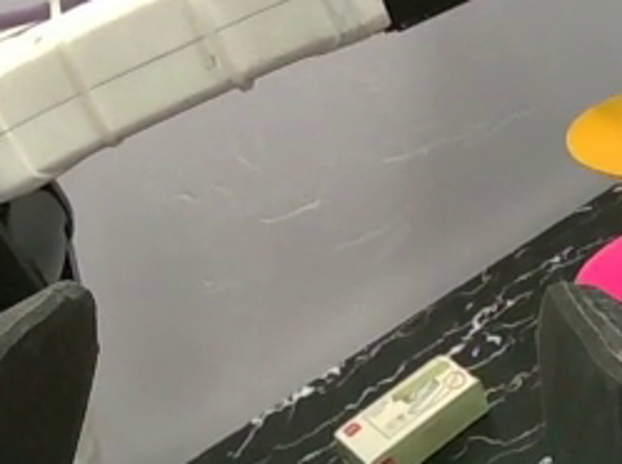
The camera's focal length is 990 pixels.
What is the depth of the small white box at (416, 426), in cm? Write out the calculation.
Real size ≈ 5.9 cm
Edge pixels: (389, 391), (435, 451)
Size in pixels = √((435 - 389)² + (451 - 391)²) = 76 px
Distance from the camera = focal length · real size / size in pixels = 990 · 5.9 / 76 = 76.9 cm
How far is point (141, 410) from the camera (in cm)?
87.2
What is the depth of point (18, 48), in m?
0.384
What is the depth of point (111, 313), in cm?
83.5
